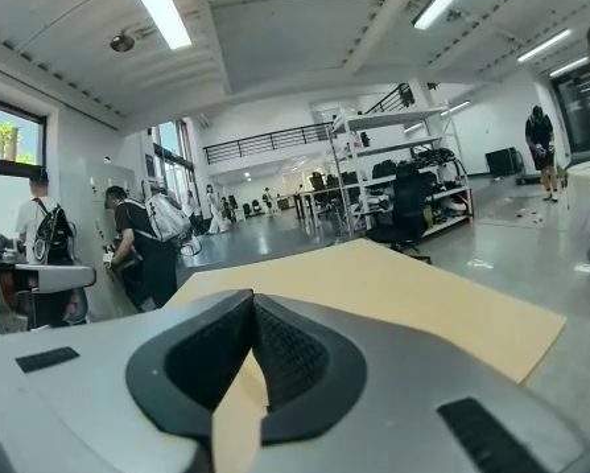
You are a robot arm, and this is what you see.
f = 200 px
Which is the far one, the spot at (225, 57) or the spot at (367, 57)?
The spot at (367, 57)

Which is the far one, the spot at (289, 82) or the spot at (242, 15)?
The spot at (289, 82)

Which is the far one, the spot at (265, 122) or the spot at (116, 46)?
The spot at (265, 122)

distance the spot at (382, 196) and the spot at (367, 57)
1.87 meters

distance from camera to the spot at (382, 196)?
2.47 meters

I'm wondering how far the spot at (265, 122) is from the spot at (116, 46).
3.80 meters

